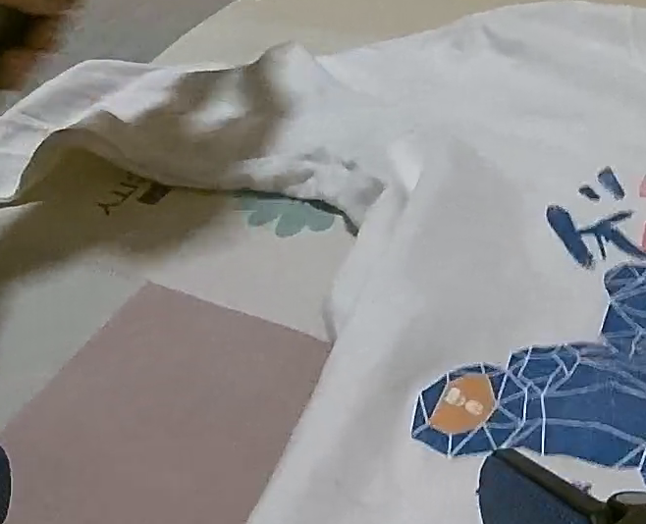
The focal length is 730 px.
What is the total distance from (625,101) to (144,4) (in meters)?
0.459

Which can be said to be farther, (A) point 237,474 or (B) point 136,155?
(B) point 136,155

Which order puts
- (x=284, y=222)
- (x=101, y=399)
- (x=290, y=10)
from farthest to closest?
(x=290, y=10)
(x=284, y=222)
(x=101, y=399)

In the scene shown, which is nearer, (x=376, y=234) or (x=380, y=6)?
(x=376, y=234)

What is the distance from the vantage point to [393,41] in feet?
1.421

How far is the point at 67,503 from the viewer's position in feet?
0.790

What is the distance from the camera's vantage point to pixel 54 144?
1.286 feet

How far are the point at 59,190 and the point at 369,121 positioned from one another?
0.185 meters

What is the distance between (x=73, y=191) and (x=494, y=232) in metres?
0.245

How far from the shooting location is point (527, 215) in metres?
0.291

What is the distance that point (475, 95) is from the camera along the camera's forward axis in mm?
365

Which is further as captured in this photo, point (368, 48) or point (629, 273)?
point (368, 48)

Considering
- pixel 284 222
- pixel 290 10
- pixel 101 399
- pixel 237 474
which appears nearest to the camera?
pixel 237 474

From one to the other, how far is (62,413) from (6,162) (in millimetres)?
235

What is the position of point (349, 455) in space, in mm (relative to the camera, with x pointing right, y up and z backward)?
(8, -54, -201)

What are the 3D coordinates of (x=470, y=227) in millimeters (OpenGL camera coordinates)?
(59, 14, -289)

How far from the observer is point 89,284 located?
33.7 cm

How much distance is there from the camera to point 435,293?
0.844 ft

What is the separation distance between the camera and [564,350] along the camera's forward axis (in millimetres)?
231

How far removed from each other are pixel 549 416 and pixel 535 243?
0.090m

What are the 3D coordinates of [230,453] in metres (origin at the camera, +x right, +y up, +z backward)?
(-0.031, -0.065, -0.243)

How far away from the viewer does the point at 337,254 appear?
30.9cm

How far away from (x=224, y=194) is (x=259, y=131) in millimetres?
42
